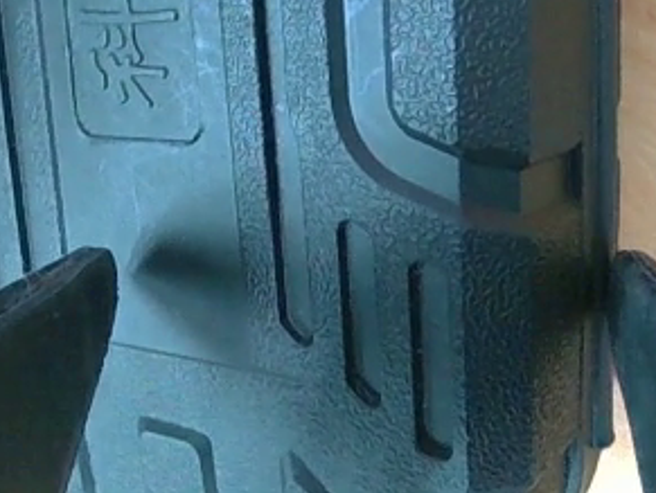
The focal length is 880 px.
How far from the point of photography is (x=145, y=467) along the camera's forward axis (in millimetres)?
173

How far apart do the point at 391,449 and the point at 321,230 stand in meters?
0.036

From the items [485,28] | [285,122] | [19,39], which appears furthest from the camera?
[19,39]

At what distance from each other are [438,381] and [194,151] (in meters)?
0.054

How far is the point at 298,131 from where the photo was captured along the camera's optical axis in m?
0.133

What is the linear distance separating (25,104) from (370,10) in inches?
3.01

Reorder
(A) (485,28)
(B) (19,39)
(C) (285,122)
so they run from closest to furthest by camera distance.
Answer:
(A) (485,28), (C) (285,122), (B) (19,39)

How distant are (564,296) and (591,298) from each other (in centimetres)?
1.1

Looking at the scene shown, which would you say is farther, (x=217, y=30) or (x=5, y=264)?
(x=5, y=264)

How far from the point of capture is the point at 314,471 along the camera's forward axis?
0.151 metres

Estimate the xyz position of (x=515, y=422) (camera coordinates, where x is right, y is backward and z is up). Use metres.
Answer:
(0.028, -0.131, -0.026)

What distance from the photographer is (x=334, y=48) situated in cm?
12.5

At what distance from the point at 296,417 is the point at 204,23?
0.217 ft

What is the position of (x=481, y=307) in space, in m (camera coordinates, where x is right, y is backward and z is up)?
(0.022, -0.126, -0.009)

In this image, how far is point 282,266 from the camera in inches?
5.59

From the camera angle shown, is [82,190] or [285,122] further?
[82,190]

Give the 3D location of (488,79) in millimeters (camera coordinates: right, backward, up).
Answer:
(22, -116, 22)

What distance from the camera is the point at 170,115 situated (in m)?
0.147

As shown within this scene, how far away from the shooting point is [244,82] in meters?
0.137

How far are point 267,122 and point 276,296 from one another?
28mm

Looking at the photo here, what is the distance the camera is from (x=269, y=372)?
0.150m

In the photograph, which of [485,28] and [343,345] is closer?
[485,28]

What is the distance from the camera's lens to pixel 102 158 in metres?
0.157
